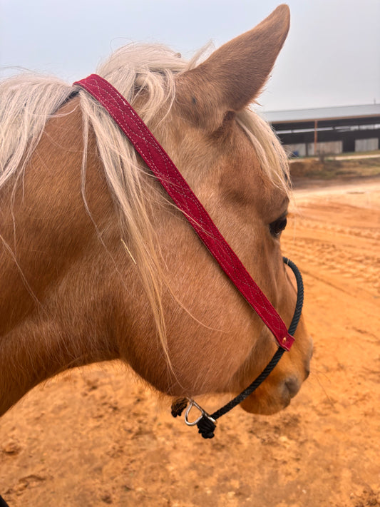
estimated depth of the spot at [80, 318]:
0.551 m
the black braided rope @ [206, 419] distance from viewpoint:
0.708 m
depth reading for the spot at [249, 202]:
0.584 m
the spot at [132, 342] depth value:
0.555 m
the spot at [131, 256] depth value:
0.528 m
Euclidean distance the spot at [132, 342] to the spot at [80, 318]:
0.065 m
